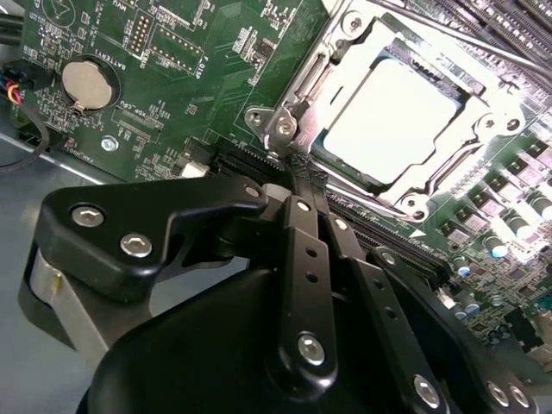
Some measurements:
Compute the norm of the vector from the coin battery at 89,82 to the spot at 187,119. Measure in cm. -> 4.1 cm
Is the cpu cover at 341,65 less than 5 cm away from where the picture was taken? Write 1 for yes and 0 for no. -> 0
does the coin battery at 89,82 sit further than 6.7 cm away from the lens
Write 1 for yes and 0 for no. -> 1
